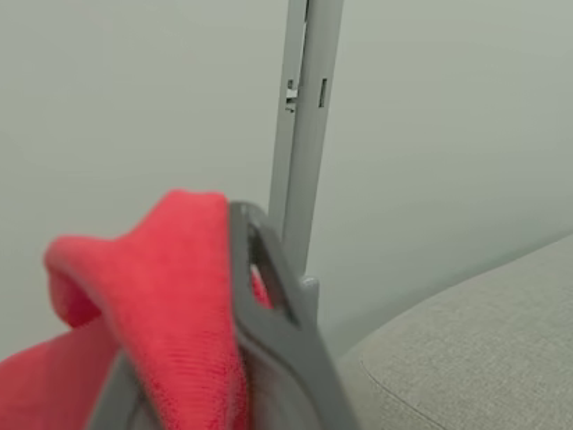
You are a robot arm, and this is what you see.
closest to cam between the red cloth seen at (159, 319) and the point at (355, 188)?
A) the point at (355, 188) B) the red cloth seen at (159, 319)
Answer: B
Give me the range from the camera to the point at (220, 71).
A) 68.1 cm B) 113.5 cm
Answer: A
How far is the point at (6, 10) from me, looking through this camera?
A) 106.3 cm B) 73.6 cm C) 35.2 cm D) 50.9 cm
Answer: D
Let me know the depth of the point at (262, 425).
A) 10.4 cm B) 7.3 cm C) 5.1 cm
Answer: B
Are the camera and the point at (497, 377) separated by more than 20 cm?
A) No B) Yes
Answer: B
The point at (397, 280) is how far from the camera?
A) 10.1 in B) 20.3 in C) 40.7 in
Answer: C
